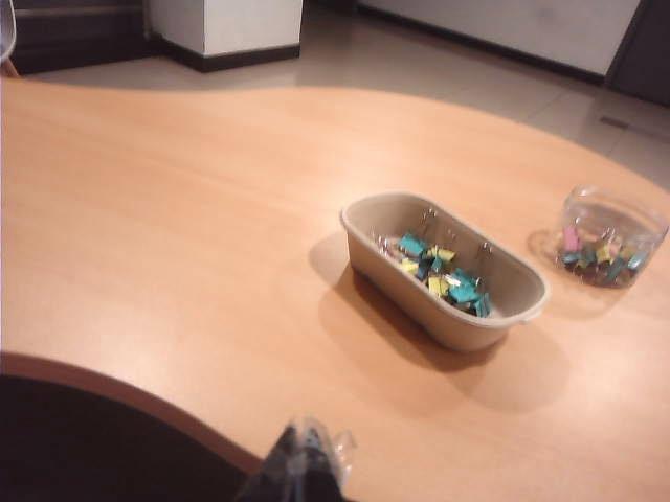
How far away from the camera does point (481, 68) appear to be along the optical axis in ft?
13.682

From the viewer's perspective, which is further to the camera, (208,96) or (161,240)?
(208,96)

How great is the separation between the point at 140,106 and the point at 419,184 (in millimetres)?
407

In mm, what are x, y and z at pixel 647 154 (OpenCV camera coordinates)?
(1892, -612, 2975)

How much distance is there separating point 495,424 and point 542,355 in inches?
3.65

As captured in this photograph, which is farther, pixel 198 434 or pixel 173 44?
pixel 173 44

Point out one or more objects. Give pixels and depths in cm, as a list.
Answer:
- jar (609,235): 47.2 cm
- paper box (461,329): 34.8 cm

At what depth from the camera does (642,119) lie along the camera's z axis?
3.594 meters

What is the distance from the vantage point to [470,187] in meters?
0.622

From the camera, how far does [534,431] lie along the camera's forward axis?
0.327m

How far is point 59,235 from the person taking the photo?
1.370 ft

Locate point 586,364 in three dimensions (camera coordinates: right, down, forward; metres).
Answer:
(0.197, 0.091, 0.388)

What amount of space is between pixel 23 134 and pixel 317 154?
0.348 meters

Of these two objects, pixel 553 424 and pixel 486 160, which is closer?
pixel 553 424

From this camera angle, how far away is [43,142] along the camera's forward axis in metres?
0.548

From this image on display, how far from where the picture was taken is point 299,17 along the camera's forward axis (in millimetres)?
3530

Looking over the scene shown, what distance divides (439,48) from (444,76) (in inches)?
37.78

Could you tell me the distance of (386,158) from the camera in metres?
0.661
